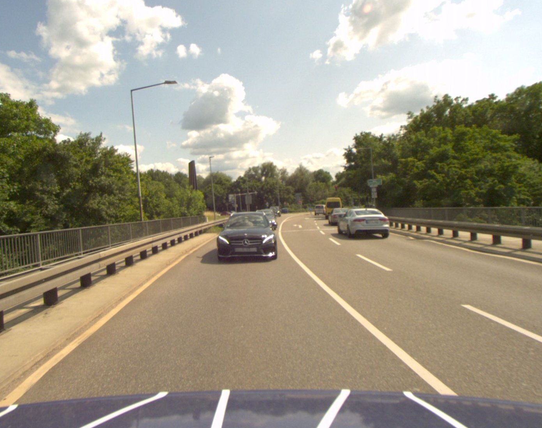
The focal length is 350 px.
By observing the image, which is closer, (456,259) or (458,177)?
(456,259)

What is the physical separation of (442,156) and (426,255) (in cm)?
3055

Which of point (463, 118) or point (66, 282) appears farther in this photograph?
point (463, 118)

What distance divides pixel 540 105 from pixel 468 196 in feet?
107

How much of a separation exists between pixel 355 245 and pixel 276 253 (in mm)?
3858

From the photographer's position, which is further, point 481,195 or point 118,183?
point 481,195

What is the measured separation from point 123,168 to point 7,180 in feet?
20.8

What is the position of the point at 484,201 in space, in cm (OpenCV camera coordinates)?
(1886, -115, 3480)

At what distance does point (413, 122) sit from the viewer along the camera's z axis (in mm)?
68156

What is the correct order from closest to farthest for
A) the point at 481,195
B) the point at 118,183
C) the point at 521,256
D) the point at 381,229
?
the point at 521,256 < the point at 381,229 < the point at 118,183 < the point at 481,195

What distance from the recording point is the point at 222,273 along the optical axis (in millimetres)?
9257

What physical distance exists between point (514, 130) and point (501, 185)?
24084 millimetres

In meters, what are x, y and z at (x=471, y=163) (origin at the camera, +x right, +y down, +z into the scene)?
(18.15, -4.65, 35.49)

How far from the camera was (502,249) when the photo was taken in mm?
12264

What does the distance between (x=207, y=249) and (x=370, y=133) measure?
169 ft

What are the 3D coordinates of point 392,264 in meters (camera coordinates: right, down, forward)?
(3.26, 1.42, 10.38)

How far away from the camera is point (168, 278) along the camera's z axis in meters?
8.51

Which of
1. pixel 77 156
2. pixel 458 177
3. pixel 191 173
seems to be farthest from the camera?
pixel 191 173

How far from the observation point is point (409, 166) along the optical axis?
38.0 metres

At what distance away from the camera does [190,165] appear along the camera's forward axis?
74311 mm

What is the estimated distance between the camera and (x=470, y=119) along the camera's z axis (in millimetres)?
53608

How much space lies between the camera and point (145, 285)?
25.3 ft

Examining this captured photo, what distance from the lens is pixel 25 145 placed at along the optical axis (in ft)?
61.0
